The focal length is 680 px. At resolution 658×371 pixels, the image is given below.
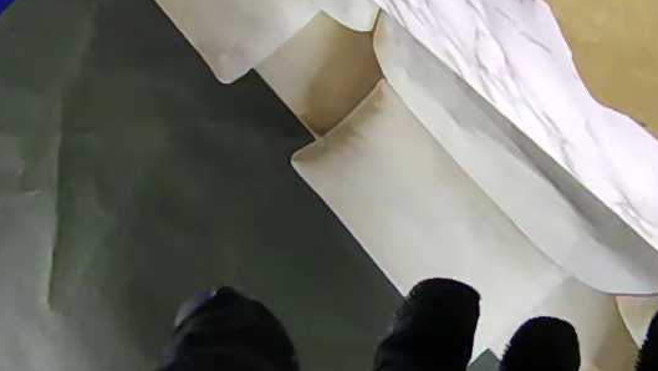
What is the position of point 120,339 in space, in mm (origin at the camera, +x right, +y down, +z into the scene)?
(-208, 159, 743)

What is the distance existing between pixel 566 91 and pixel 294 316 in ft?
1.49

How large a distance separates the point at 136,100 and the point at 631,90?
26.56 inches

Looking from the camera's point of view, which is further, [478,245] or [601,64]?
[478,245]

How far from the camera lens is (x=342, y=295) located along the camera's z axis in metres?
0.73

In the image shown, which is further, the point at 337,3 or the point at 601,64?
the point at 337,3

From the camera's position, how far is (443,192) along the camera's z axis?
0.74 meters

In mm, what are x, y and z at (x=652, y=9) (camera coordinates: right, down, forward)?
(109, -60, 216)

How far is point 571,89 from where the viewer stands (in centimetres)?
34.7

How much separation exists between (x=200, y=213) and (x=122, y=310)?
12.7 cm

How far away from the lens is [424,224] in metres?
0.73

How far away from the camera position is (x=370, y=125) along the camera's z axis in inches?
31.01

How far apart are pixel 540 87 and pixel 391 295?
0.39 meters

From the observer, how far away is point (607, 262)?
0.65 meters

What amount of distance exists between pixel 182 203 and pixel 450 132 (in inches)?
11.99

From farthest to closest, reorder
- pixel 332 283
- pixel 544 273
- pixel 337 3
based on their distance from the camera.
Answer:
pixel 337 3 → pixel 332 283 → pixel 544 273

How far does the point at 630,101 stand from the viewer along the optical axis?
27.1 centimetres

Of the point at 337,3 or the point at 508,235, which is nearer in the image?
the point at 508,235

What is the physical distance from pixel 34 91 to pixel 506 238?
0.57 meters

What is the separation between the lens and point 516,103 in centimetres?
43.9

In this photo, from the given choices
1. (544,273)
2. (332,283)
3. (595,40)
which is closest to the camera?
(595,40)

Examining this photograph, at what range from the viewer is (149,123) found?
83.1cm

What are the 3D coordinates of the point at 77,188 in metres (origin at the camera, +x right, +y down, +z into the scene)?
(-0.269, 0.005, 0.816)
